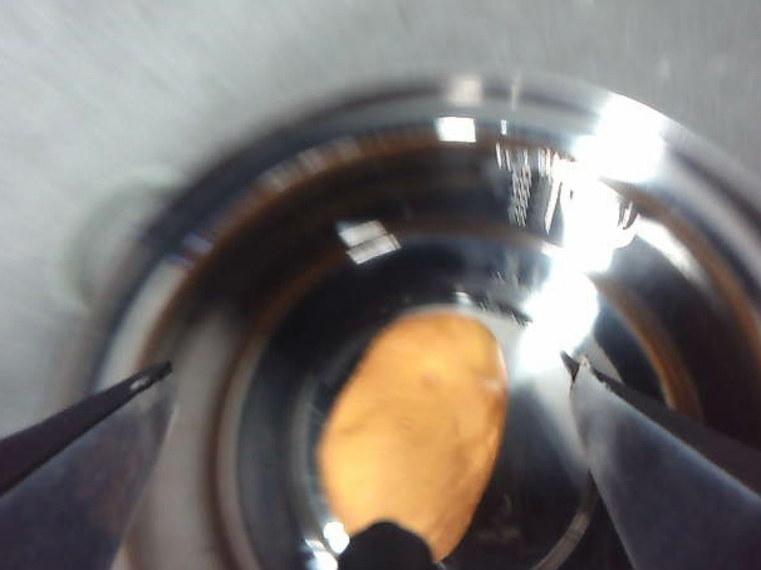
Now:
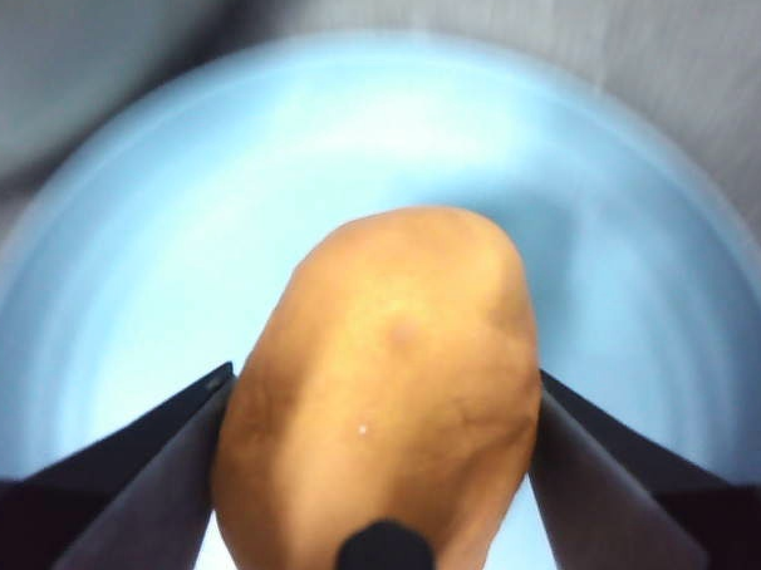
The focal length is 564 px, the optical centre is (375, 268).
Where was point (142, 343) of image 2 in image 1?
out of view
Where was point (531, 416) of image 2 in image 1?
on the gripper
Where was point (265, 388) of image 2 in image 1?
moved
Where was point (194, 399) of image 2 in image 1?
on the gripper
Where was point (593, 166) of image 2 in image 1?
out of view
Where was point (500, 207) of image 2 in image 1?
out of view
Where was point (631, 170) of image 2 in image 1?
out of view
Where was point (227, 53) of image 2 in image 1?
out of view
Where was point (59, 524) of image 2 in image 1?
on the gripper
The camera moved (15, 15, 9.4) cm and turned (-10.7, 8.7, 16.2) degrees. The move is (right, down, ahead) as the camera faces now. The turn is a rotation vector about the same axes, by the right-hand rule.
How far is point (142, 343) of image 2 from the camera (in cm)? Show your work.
Same point in image 1: out of view, so can't triangulate
Estimated depth ~ 16.5 cm
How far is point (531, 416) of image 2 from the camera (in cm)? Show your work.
Same point in image 1: it moves with the camera, so can't triangulate
Estimated depth ~ 10.2 cm
